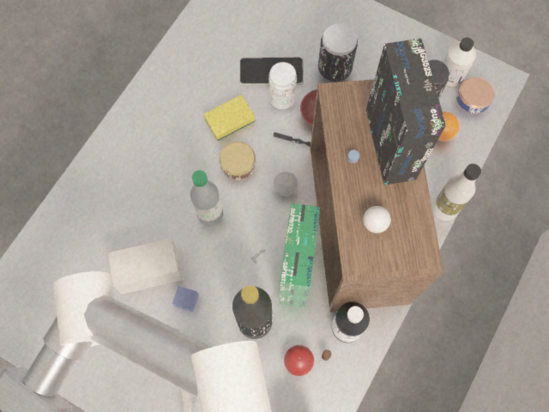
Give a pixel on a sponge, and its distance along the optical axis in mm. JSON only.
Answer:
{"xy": [229, 117], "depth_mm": 1569}

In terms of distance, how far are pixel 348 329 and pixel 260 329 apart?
175mm

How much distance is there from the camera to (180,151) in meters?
1.573

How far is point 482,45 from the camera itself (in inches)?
102.76

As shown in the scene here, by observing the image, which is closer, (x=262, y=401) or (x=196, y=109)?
(x=262, y=401)

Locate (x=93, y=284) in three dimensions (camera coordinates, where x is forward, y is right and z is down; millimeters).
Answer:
(1028, -280, 122)

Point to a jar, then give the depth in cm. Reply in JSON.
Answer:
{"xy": [282, 86], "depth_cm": 149.9}

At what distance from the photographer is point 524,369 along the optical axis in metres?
1.728

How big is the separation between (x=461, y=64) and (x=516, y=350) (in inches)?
33.75

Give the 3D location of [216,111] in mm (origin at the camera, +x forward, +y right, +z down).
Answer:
(1575, -138, -225)

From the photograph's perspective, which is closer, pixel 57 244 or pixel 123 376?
pixel 123 376

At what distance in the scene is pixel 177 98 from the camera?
1619 millimetres

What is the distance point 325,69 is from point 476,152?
40.9 centimetres

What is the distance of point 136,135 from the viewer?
1.587m

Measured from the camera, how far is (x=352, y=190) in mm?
1211

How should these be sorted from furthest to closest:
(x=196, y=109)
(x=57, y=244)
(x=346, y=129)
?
(x=196, y=109)
(x=57, y=244)
(x=346, y=129)

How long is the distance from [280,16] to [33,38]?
4.450ft

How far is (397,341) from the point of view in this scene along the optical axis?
7.338 ft

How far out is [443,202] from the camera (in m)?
1.442
